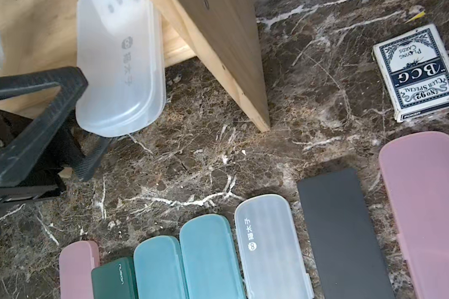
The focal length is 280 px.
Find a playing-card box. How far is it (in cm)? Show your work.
Pixel: (423, 86)
Opposite edges: (404, 33), (432, 112)
Size in pixels = √((432 − 404)² + (112 − 33)²) = 84 px
Real size ≈ 9.5 cm
Depth = focal length × real size / size in pixels = 280 × 9.5 / 84 = 31.7 cm
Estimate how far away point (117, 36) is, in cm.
22.3
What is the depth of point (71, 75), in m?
0.187
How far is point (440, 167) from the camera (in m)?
0.305
